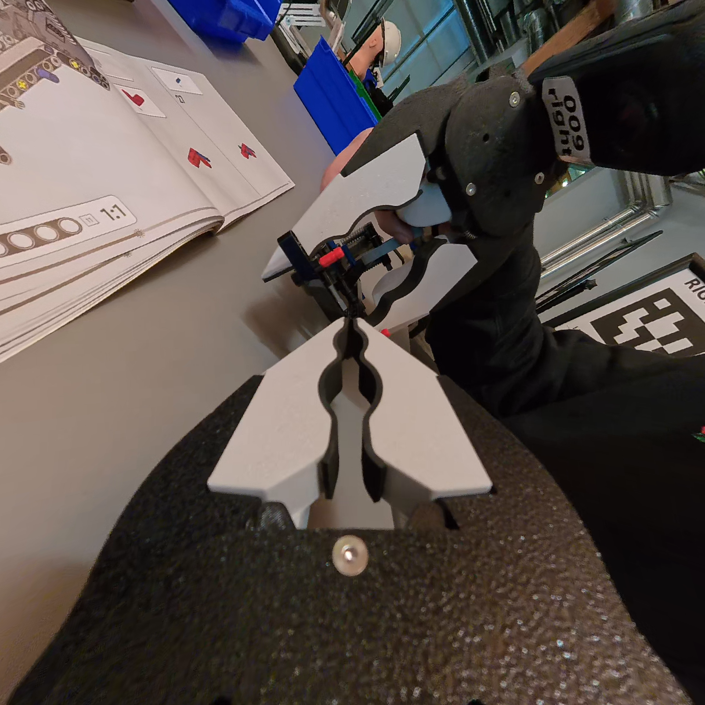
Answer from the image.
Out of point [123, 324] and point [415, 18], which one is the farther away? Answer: point [415, 18]
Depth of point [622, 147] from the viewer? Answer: 109 mm
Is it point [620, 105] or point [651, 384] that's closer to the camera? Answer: point [620, 105]
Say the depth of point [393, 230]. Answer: 208 mm
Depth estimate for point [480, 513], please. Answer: 60 mm
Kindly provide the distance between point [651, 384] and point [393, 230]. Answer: 283 mm
